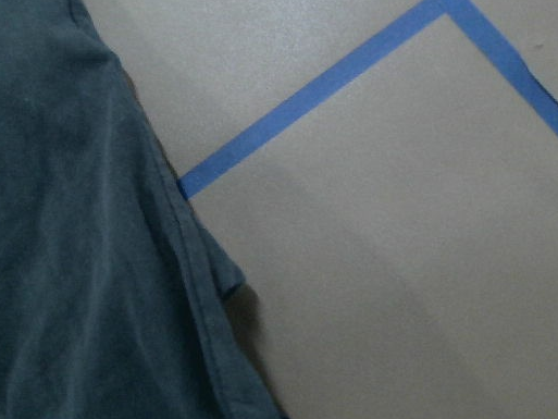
> Judge whether point (82, 78) lies more than 0.4 m away from the camera. Write 1 for yes and 0 for no.
0
> What's the camera depth reading for point (230, 19), in m? Number only.
0.22
> How much is the distance from point (42, 45) to point (203, 13), in m? Number only.
0.07
> How far is it from point (341, 63) over to point (387, 45), in m? Number only.
0.02
> How far away from the viewer does point (42, 45) sit, in m? Number only.
0.22
> Depth of point (341, 63) from the viewer, in m? Number only.
0.20
> how far away is point (203, 13) from the camera in this shot
Answer in m. Number only.
0.22
